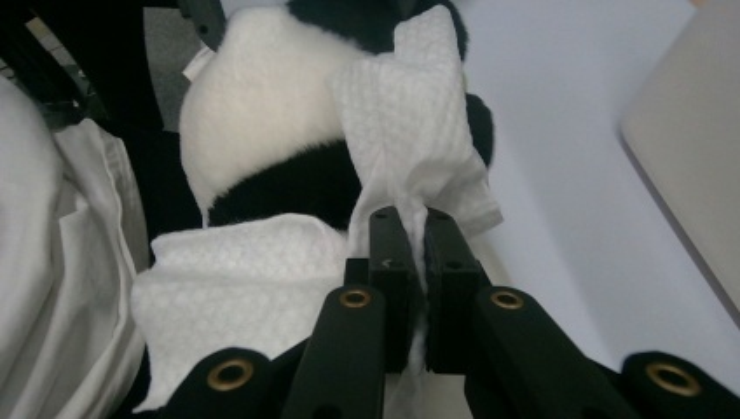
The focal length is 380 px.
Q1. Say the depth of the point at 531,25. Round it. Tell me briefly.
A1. Around 0.38 m.

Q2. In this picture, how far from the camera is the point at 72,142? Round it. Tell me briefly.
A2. Roughly 0.33 m from the viewpoint.

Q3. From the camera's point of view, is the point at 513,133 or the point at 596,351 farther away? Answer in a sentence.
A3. The point at 513,133, it's more distant.

